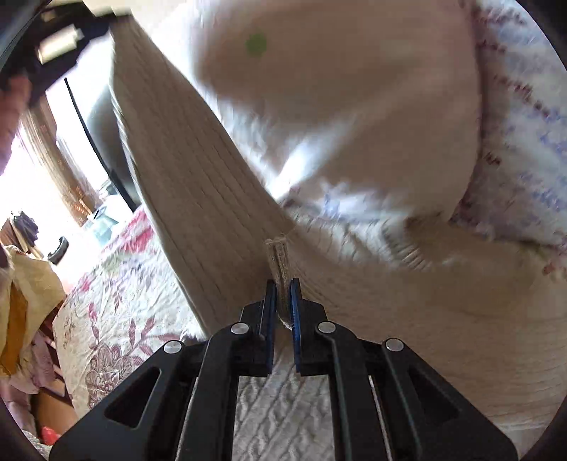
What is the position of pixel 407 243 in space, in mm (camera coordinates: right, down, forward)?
(126, 13, 194)

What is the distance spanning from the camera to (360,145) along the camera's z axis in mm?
163

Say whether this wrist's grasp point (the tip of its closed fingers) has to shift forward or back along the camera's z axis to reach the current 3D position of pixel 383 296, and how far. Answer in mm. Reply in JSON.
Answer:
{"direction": "forward", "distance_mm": 43}

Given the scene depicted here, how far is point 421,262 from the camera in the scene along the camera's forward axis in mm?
181

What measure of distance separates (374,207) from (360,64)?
130 millimetres

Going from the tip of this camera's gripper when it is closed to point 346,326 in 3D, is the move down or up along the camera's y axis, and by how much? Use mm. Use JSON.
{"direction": "down", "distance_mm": 41}

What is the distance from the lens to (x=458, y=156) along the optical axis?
0.143 meters

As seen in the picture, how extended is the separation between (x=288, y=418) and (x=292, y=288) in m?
0.113

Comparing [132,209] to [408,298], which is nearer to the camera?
[408,298]

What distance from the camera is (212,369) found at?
54 mm

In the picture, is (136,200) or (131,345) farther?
(136,200)

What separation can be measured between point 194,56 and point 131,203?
2.446 feet

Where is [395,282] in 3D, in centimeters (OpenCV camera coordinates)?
(10.3, 4.7, 17.8)

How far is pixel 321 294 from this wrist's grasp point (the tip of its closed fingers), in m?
0.058

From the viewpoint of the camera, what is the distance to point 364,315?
6.50 inches

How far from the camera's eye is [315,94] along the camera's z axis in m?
0.153

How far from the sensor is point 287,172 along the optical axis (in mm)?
229

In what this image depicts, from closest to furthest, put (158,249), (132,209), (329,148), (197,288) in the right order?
(197,288) < (329,148) < (158,249) < (132,209)

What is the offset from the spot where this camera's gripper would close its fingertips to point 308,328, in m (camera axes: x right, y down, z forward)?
(0.009, 0.002, -0.051)

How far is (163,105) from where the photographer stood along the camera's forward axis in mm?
104

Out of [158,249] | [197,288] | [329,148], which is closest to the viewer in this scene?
[197,288]

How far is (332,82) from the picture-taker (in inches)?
5.51

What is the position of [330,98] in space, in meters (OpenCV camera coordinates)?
(0.039, -0.107, 0.150)

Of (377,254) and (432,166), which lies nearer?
(432,166)

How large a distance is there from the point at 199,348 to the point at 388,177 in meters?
0.183

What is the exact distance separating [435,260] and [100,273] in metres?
0.523

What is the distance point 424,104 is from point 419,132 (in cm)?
2.5
